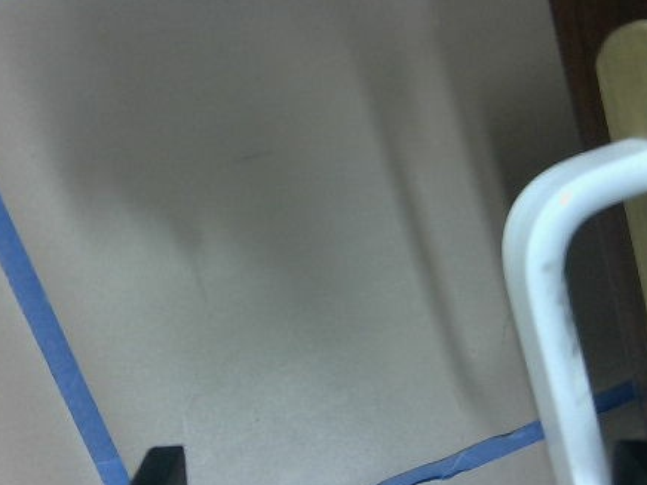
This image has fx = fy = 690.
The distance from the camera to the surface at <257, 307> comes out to 27.5 centimetres.
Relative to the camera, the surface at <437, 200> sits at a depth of 27.7 centimetres.
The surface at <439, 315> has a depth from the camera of 28.8 centimetres.
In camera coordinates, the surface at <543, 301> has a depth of 14.3 centimetres.
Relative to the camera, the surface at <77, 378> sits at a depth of 27.1 centimetres.
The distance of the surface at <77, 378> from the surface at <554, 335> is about 19.4 centimetres.
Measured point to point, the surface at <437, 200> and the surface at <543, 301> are 13.7 centimetres apart.
